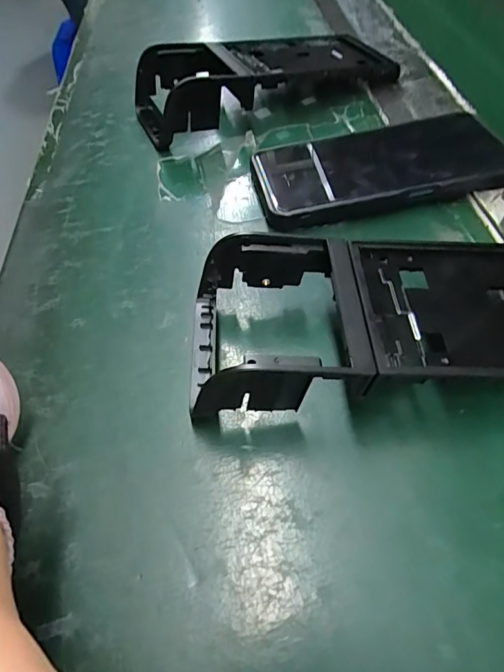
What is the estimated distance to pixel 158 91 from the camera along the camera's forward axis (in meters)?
0.395

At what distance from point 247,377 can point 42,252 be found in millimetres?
190

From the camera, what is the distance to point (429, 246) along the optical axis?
21.9 centimetres

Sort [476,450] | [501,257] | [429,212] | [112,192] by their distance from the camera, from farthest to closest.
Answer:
[112,192] → [429,212] → [501,257] → [476,450]

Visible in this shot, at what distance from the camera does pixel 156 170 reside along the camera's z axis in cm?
33.0

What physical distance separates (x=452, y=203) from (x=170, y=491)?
24.6 centimetres

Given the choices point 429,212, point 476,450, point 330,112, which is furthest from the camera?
point 330,112

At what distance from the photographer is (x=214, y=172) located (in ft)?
1.073

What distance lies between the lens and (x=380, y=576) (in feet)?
0.529

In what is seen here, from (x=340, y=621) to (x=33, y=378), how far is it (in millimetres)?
175

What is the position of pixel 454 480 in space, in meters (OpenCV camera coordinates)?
(0.084, 0.060, 0.184)

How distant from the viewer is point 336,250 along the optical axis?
8.15 inches

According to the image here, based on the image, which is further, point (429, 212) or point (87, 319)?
point (429, 212)

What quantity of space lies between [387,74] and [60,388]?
1.237ft

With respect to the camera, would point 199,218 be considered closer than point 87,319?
No

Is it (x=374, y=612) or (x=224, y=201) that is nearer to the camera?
(x=374, y=612)

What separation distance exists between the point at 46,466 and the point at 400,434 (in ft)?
0.511

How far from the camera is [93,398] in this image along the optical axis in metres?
0.214

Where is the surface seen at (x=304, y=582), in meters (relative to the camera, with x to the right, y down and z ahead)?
(0.019, 0.090, 0.161)

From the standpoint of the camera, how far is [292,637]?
5.95 inches

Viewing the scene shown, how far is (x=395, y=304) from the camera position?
19.7 centimetres

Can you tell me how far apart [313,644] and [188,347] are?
0.136 m

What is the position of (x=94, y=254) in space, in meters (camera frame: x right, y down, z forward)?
(-0.100, -0.052, 0.280)
